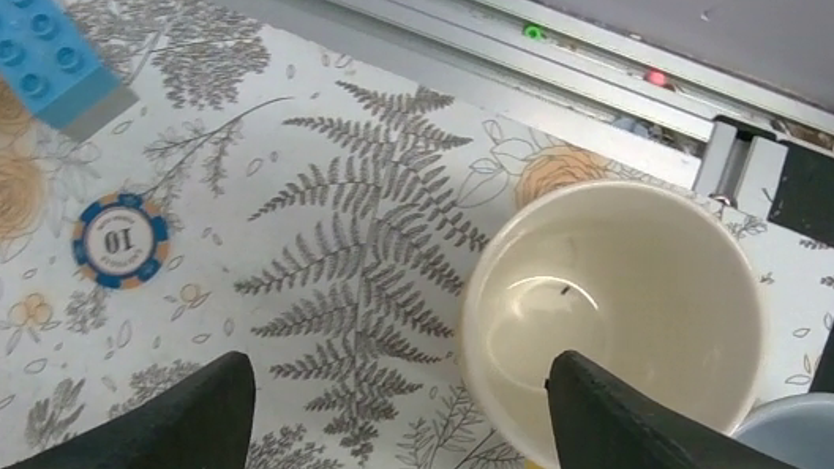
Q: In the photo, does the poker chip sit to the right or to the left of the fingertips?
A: Left
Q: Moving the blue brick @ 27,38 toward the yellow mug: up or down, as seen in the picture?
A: Down
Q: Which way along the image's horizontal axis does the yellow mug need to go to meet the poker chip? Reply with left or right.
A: Left
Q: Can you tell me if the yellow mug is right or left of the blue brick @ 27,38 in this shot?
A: Right
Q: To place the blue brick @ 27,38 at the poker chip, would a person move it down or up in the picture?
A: Down
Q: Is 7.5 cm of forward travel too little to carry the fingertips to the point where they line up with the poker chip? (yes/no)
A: Yes
